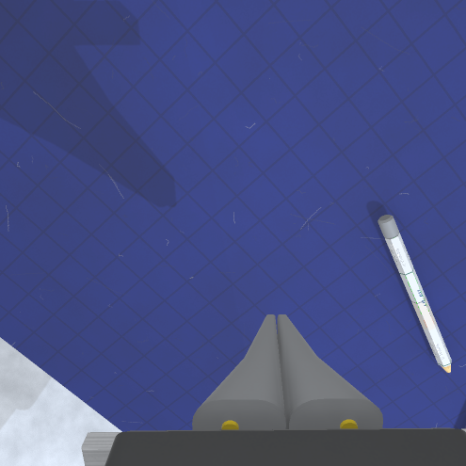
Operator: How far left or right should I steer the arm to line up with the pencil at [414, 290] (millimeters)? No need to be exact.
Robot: 77 millimeters to the right.
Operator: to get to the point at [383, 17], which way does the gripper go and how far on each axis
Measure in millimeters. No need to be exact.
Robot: 48 millimeters to the right, 130 millimeters up, 47 millimeters forward.
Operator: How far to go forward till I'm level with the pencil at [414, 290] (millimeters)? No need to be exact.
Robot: About 38 millimeters.
